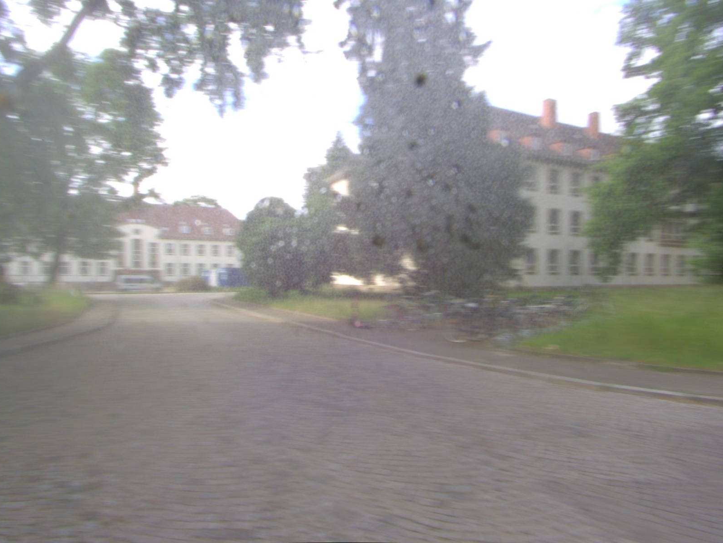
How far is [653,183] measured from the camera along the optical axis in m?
25.6

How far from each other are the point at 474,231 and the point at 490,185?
531 centimetres

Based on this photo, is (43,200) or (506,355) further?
(43,200)

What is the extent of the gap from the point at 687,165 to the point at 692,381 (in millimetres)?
25726

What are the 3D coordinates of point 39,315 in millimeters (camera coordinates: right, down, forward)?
(-11437, 1477, 15212)

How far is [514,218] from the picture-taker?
74.1ft

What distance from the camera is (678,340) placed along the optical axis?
8.81 meters

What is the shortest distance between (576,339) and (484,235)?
13585mm

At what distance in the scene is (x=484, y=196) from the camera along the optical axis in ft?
75.3

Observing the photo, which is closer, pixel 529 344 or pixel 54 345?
pixel 529 344

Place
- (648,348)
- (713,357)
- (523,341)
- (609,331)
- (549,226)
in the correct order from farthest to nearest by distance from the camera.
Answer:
(549,226) → (523,341) → (609,331) → (648,348) → (713,357)

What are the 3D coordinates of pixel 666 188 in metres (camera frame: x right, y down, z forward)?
(16.55, -4.31, 25.02)

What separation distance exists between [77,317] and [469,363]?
16.0 meters

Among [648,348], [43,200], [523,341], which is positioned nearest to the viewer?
[648,348]

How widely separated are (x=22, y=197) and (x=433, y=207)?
15.9 meters

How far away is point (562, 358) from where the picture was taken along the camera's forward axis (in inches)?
355

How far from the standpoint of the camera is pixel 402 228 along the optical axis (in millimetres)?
19913

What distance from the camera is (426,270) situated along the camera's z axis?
80.4 feet

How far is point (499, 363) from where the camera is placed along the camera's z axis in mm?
8612

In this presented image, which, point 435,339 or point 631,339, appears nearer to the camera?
point 631,339

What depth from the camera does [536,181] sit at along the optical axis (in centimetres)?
3967

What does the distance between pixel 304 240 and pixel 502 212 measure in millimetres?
11723

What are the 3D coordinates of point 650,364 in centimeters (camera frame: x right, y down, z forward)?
(517, 159, 816)
